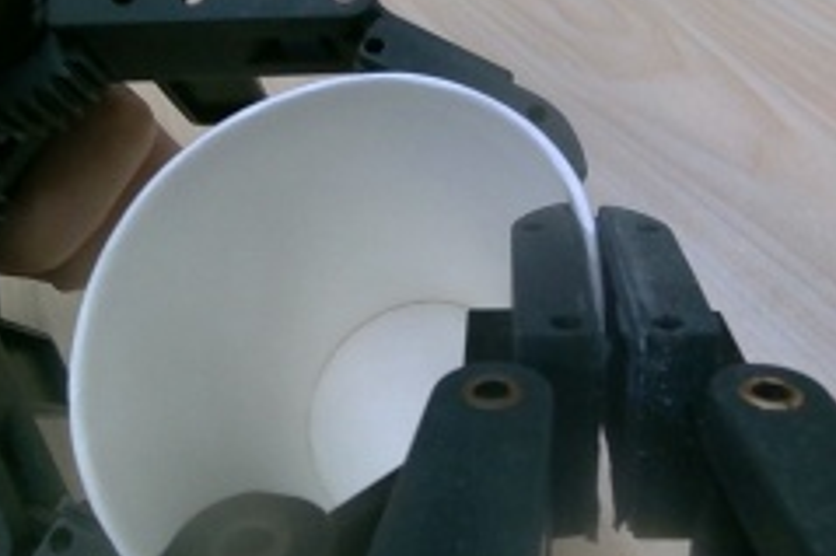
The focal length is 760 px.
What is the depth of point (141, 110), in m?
0.14
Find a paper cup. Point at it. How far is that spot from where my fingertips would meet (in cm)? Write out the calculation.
Where the fingertips would meet: at (576, 267), depth ≈ 11.2 cm
Paper cup: at (302, 257), depth ≈ 11.8 cm
Ahead = object depth - fingertip depth = 11.8 - 11.2 = 0.6 cm
Right of the fingertips ≈ -4.2 cm
Down from the fingertips ≈ -0.1 cm
Straight-line distance = √(ahead² + right² + down²) = √(0.6² + (-4.2)² + (-0.1)²) = 4.2 cm
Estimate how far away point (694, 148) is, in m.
0.24
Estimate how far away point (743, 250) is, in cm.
21.9
